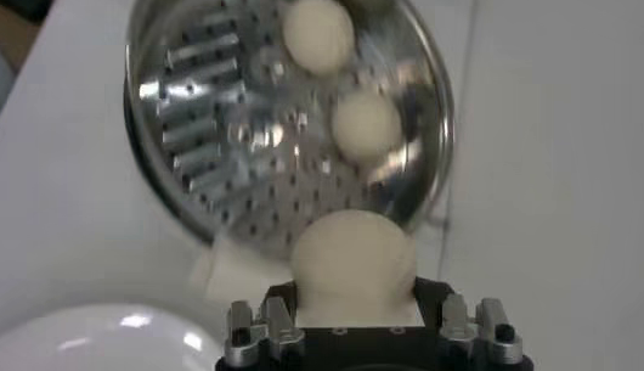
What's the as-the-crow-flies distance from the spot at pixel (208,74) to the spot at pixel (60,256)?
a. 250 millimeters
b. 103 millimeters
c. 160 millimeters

a

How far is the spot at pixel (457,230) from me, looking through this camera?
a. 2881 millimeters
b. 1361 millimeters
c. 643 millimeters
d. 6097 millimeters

c

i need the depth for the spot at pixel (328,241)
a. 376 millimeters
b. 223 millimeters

b

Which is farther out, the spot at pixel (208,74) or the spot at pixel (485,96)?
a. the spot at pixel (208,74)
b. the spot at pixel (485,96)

b

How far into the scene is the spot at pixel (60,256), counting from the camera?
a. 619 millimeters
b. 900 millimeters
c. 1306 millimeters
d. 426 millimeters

d

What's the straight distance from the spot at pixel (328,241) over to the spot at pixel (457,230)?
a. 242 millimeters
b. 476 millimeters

b

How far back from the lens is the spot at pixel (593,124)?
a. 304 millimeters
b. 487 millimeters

b

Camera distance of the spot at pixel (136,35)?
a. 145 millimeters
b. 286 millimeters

b

